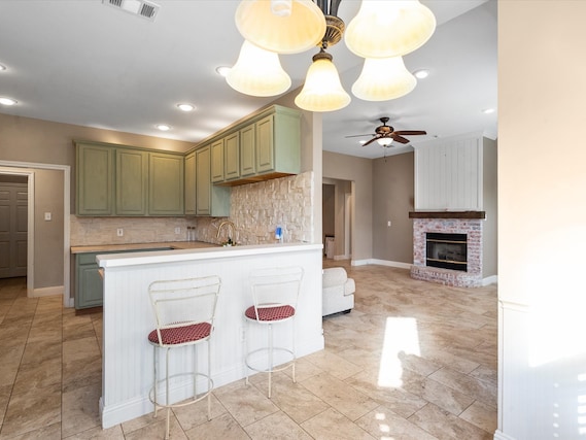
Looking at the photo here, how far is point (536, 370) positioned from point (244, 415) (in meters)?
1.78

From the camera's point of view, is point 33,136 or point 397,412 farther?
point 33,136

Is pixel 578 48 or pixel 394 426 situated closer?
pixel 578 48

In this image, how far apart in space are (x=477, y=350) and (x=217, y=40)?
3.79 metres

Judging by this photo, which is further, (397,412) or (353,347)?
(353,347)

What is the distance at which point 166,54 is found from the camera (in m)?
2.82

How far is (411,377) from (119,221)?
16.3 feet

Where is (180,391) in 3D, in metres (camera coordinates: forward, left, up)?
(2.29, 0.83, -1.26)

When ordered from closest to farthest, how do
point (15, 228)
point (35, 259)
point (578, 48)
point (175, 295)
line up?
point (578, 48)
point (175, 295)
point (35, 259)
point (15, 228)

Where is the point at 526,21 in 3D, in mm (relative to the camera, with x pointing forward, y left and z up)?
(1577, -1259, 1069)

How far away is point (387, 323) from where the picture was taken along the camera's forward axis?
3800mm

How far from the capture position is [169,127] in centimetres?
498

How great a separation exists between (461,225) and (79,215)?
22.0 feet

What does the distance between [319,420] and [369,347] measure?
1.26 meters

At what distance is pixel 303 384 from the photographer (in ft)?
7.97

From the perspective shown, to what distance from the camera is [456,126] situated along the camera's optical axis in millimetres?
5316

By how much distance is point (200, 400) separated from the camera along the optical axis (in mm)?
2225

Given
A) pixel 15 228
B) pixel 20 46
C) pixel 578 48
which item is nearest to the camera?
pixel 578 48

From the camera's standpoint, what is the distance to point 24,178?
6863 millimetres

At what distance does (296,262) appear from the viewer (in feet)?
9.57

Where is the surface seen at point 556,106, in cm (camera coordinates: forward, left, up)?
(149, -135, 58)

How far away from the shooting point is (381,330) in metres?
3.57

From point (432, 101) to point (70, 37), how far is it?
4.09 m
